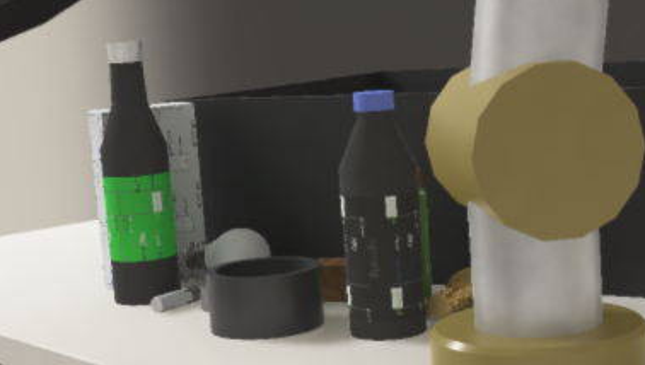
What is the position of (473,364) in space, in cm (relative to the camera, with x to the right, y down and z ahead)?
(9.4, 11.3, 83.3)

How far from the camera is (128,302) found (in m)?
1.203

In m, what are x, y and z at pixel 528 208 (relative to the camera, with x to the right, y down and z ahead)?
(0.124, 0.016, 0.811)

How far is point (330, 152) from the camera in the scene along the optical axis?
4.065ft

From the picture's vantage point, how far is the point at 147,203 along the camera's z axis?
3.907ft

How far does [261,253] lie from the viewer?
4.022ft

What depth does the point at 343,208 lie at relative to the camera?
1.014 m

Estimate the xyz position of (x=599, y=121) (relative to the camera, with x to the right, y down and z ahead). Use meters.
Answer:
(0.168, -0.037, 0.812)

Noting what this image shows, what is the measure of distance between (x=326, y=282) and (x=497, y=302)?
319 millimetres

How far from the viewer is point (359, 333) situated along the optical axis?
1.017m

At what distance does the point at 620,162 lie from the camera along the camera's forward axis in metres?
0.817

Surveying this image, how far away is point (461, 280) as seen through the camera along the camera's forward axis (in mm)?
1082

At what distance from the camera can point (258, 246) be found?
122.6 centimetres
